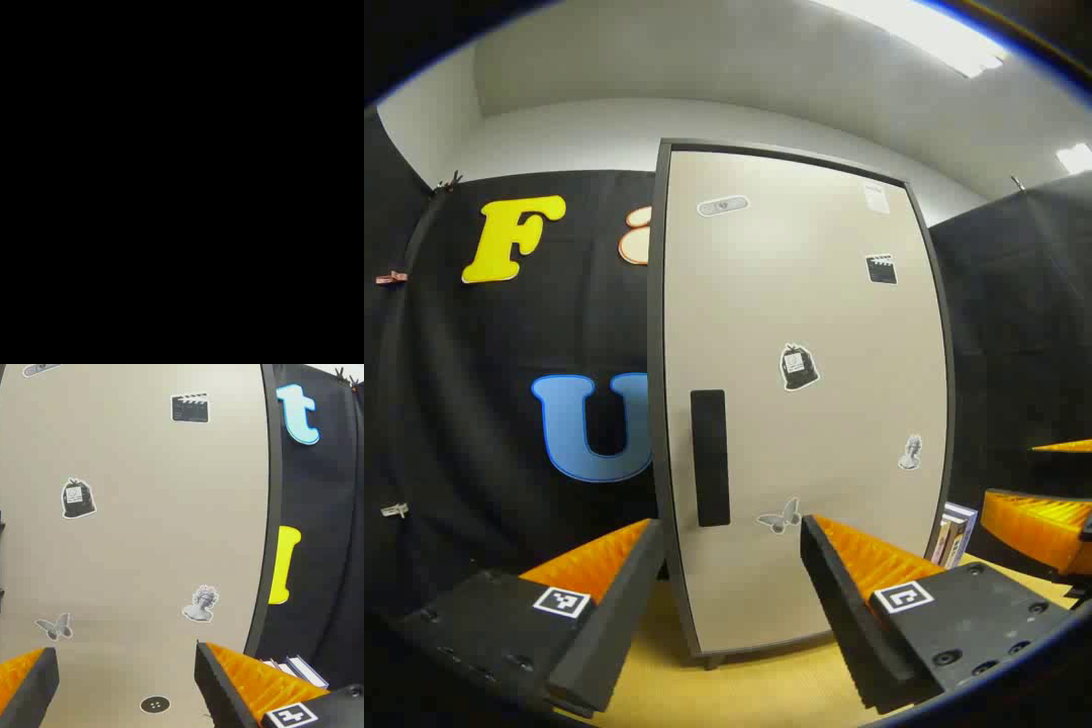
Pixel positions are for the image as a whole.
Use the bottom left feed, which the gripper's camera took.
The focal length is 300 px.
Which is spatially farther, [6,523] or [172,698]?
[172,698]

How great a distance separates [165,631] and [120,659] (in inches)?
2.84

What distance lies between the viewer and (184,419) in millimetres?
301

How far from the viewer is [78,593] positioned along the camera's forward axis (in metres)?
0.316

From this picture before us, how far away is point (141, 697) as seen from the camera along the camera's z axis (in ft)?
1.127

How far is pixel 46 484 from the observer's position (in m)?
0.299

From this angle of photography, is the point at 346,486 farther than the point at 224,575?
Yes

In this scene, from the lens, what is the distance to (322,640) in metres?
0.907

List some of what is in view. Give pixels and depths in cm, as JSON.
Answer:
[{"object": "tall beige cabinet door", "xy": [127, 548], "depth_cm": 31.4}]

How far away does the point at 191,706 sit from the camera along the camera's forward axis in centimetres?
35.2

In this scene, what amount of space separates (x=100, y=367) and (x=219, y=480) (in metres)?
0.217

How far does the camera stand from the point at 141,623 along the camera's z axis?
32.6cm

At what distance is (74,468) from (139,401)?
0.119 meters

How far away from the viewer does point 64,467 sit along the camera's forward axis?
299mm

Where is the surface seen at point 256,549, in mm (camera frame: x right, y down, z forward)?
(85, 6, 323)

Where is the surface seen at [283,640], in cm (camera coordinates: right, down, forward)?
(36.5, 37.0, 92.0)

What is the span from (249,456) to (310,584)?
730 mm

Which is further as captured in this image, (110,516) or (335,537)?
(335,537)
